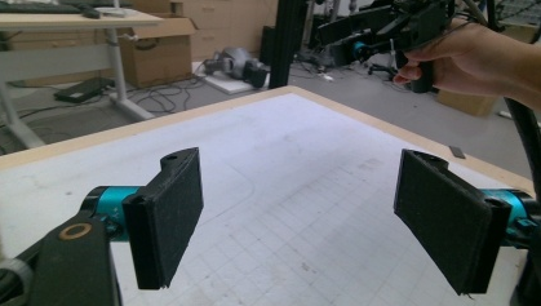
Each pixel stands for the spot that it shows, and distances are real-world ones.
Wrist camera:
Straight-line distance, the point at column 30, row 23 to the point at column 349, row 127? Approximately 128.3 centimeters
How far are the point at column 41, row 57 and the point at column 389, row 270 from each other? Approximately 192.7 centimeters
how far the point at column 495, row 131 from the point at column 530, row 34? Approximately 104.8 centimeters
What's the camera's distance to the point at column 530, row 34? Approximately 264.7 centimeters
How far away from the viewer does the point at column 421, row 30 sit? Approximately 25.7 centimeters
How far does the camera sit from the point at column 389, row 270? Approximately 28.8 centimeters
